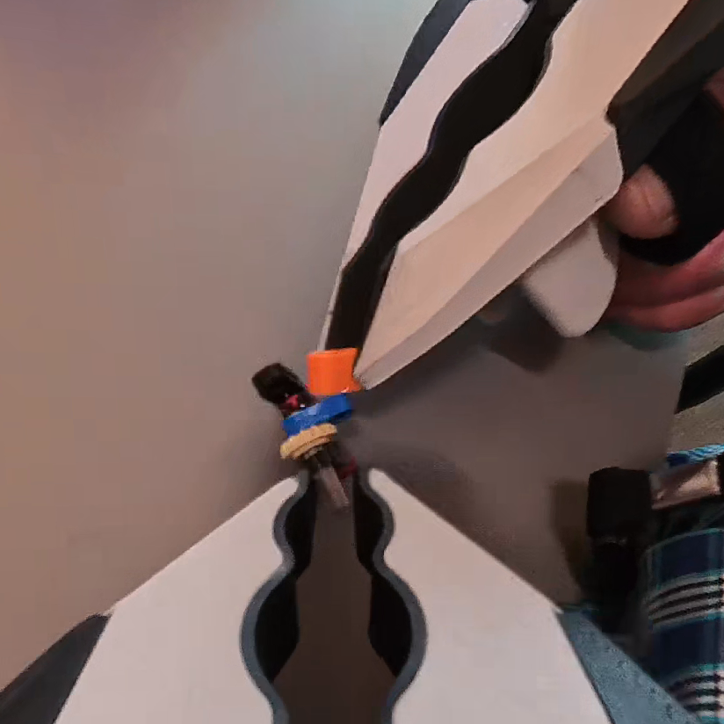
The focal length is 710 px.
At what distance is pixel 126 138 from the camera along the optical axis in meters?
0.201

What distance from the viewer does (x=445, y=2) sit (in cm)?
21.2

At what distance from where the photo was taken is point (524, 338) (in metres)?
0.234

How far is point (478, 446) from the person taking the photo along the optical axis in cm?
20.2

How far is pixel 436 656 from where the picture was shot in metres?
0.081

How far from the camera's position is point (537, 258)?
0.153 m

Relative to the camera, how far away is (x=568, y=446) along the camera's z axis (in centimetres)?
21.9

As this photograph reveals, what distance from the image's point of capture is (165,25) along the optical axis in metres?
0.228
